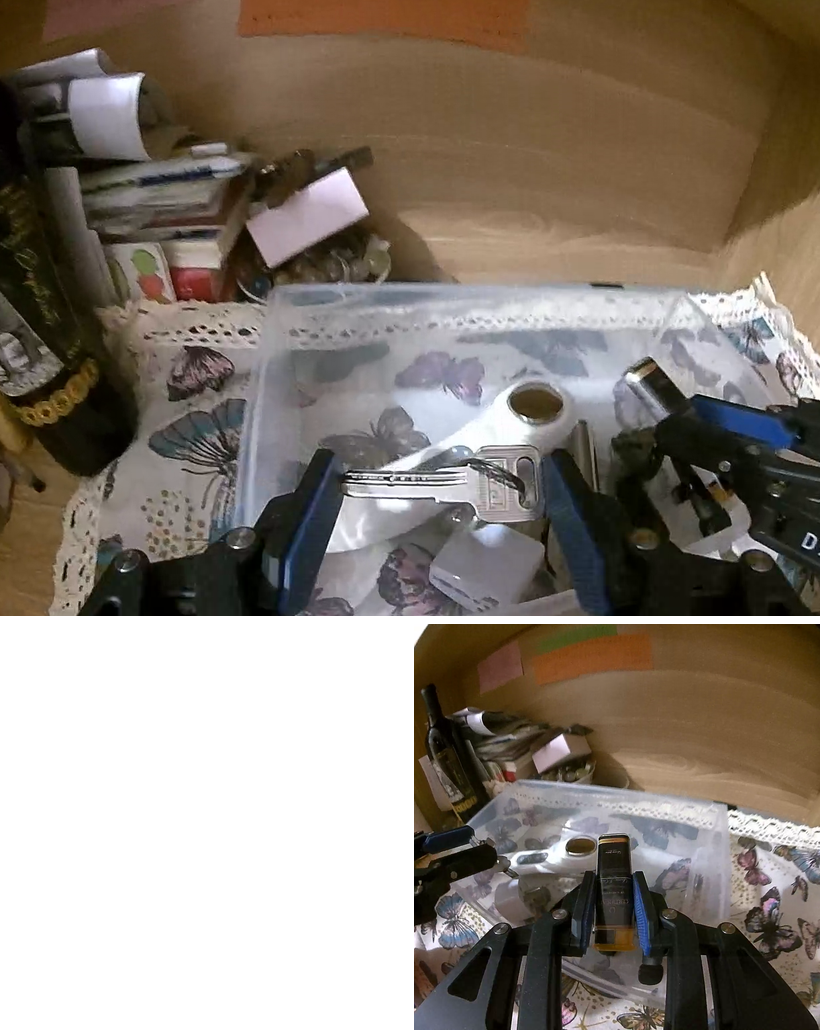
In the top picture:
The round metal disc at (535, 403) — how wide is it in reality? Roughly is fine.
1 in
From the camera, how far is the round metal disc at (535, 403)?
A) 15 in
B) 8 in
B
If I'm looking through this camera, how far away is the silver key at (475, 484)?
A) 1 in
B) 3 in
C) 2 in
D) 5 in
D
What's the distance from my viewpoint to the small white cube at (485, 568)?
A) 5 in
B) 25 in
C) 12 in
A
